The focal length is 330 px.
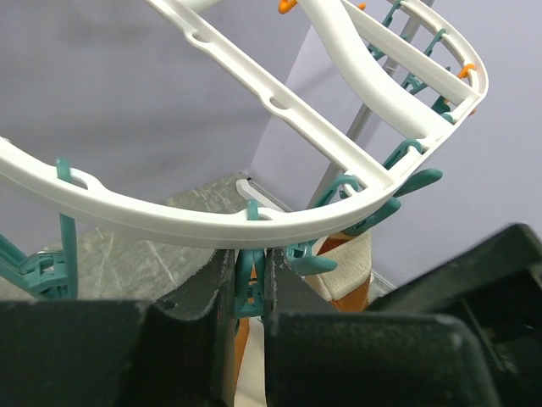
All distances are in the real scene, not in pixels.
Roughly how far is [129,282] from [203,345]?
0.48 m

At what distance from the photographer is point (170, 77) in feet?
1.62

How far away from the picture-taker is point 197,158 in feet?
2.24

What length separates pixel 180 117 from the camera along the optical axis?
0.57 metres

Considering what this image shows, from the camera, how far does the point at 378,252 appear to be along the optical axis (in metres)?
0.80

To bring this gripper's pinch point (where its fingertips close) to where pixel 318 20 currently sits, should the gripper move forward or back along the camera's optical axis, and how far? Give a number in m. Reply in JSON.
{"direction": "forward", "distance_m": 0.066}

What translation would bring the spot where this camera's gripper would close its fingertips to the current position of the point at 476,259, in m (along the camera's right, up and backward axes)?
(0.107, -0.008, -0.011)

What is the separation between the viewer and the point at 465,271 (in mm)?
162

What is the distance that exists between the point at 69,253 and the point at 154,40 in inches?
15.38

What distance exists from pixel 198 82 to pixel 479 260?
0.51m

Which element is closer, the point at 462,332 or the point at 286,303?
the point at 462,332

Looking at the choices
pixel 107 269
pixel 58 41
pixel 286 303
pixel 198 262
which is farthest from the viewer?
pixel 198 262

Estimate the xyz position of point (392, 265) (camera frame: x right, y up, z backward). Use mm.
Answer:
(295, -145, -795)

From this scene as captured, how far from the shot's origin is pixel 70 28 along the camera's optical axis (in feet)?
1.13

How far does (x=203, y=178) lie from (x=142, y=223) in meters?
0.65

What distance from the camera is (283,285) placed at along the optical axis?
0.09 metres

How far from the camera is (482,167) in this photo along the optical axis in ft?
2.08

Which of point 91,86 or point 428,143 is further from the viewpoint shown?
point 91,86

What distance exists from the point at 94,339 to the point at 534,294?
18.2 centimetres

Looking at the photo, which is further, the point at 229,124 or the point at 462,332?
the point at 229,124

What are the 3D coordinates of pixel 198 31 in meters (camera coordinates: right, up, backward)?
(-0.041, 0.101, -0.191)

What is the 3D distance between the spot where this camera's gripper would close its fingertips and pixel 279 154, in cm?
72.7

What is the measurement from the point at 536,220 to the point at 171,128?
2.265 ft

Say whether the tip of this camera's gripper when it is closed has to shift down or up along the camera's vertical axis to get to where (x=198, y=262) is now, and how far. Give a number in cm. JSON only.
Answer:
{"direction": "down", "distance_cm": 8.2}

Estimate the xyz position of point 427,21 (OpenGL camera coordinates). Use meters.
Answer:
(0.158, 0.185, -0.329)

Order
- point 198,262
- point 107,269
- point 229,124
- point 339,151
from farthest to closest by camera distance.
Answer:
point 229,124, point 198,262, point 107,269, point 339,151

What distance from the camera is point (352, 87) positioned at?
0.22 meters
